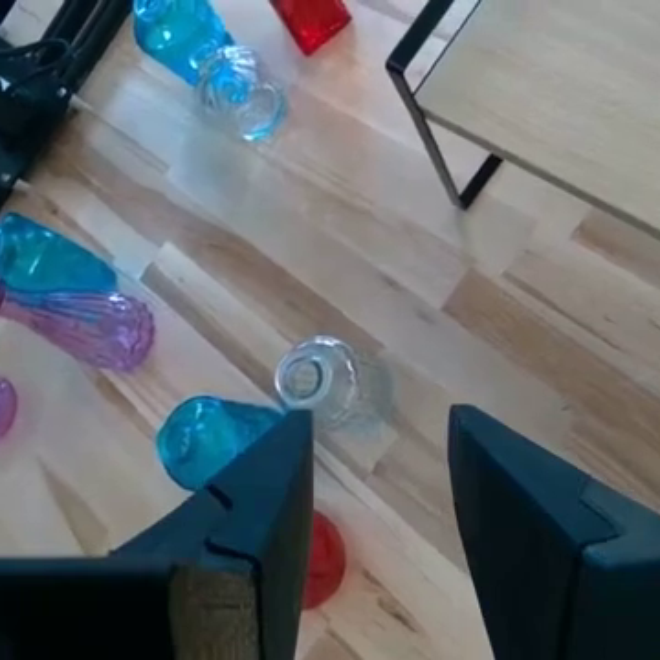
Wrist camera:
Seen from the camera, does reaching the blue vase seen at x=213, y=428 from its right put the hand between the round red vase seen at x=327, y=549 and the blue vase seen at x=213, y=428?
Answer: Yes
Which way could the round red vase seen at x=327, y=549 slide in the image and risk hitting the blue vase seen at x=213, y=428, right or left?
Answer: Left
